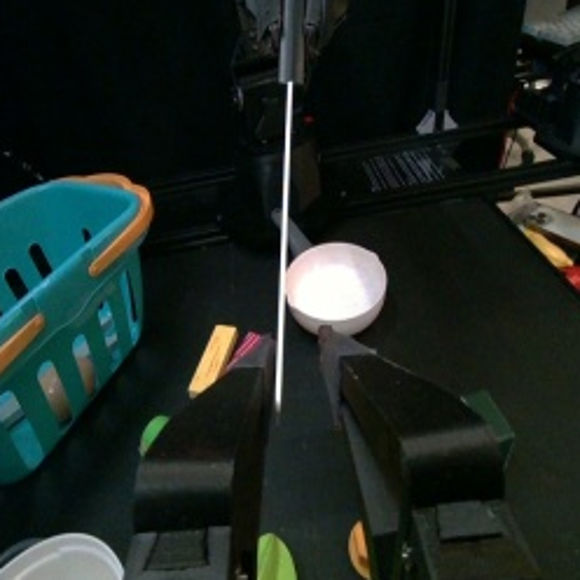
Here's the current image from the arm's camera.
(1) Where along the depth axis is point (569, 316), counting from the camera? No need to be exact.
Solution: 41 cm
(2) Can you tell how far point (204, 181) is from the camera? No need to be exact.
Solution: 73 cm
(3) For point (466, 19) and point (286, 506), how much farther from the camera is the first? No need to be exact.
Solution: 39 cm
